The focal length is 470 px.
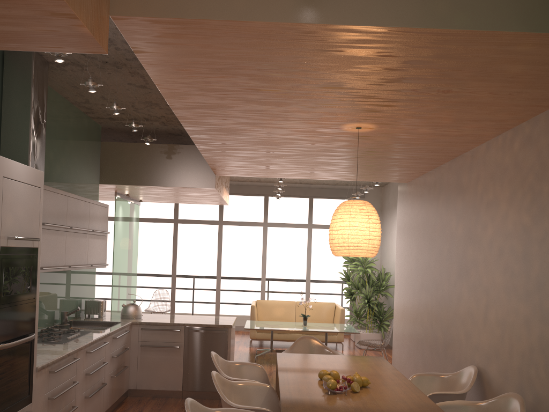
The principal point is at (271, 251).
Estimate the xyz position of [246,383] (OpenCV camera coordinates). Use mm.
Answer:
(-201, 1062, 3829)

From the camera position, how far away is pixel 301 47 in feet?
7.76

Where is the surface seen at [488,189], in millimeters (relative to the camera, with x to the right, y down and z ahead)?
(1838, -531, 3996)

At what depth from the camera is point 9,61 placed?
3.96 metres

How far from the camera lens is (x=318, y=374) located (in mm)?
3637

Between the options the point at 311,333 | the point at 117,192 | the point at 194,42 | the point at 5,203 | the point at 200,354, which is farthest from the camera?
the point at 311,333

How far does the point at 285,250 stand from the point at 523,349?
7.60 metres

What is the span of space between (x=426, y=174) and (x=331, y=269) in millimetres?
5359

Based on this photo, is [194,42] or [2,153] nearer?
[194,42]

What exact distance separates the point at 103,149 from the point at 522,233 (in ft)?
17.0

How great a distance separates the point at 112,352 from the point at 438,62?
13.6 ft

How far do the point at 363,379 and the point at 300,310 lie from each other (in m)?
6.09

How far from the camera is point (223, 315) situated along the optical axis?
10772 millimetres

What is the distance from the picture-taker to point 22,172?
3050 millimetres

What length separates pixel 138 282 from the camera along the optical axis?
35.3 feet

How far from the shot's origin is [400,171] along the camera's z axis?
557 cm

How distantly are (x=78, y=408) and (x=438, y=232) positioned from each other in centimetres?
397

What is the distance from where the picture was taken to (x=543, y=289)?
3.14m

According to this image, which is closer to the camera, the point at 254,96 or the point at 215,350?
the point at 254,96

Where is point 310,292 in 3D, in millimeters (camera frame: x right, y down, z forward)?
(890, 926, 10783)

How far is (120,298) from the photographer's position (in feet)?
25.0

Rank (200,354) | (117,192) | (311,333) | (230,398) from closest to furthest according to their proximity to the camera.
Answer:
(230,398), (200,354), (117,192), (311,333)
